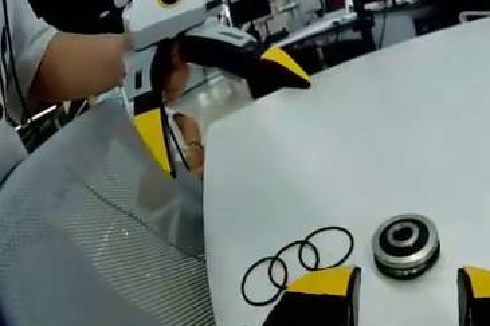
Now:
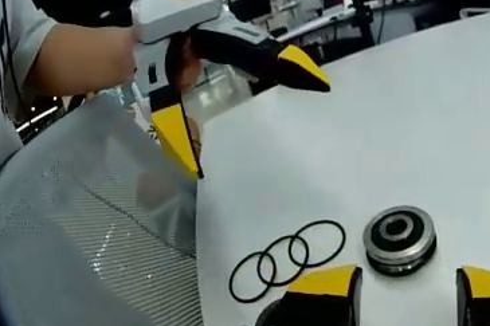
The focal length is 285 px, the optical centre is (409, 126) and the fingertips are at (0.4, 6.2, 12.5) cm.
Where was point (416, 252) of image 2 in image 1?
[421, 258]
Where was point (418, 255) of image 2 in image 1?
[423, 260]
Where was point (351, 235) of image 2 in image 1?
[359, 241]
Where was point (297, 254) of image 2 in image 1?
[307, 259]
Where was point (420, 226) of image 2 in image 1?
[425, 232]
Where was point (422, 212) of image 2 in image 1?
[426, 220]
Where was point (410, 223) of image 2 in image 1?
[416, 230]
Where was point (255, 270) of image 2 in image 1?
[267, 274]
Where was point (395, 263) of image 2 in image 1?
[401, 267]
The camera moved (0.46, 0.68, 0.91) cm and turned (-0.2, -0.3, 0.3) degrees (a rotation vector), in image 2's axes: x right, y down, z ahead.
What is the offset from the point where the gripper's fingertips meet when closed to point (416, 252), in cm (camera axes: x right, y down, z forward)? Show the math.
Same point in image 1: (421, 258)
Lens distortion: too large to triangulate
Depth by eye ≈ 14.0 cm
Right of the camera ≈ 0.4 cm
Down from the camera ≈ 6.7 cm
From the fingertips = (right, down, depth) - fingertips = (0.4, 6.7, 14.0) - (0.4, 6.2, 12.5) = (0.0, 0.5, 1.5) cm
Between the fingers? maybe
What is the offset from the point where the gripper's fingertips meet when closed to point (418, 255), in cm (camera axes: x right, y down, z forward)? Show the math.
Same point in image 1: (423, 260)
Lens distortion: too large to triangulate
Depth by eye ≈ 14.1 cm
Right of the camera ≈ 0.5 cm
Down from the camera ≈ 6.9 cm
From the fingertips = (right, down, depth) - fingertips = (0.5, 6.9, 14.1) - (0.4, 6.2, 12.5) = (0.1, 0.7, 1.6) cm
Between the fingers? no
